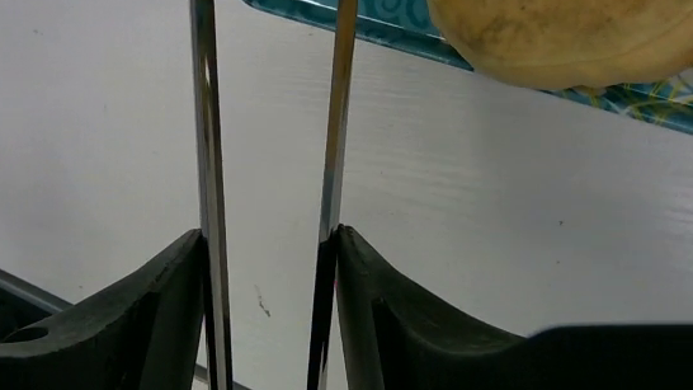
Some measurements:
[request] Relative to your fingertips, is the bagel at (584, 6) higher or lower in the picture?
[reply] The bagel at (584, 6) is higher in the picture.
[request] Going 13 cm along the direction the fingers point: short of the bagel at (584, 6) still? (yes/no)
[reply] no
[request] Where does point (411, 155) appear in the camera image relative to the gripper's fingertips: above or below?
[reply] Point (411, 155) appears above the gripper's fingertips in the camera image.
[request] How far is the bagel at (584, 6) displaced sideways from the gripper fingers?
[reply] Close to 9.7 cm to the right.
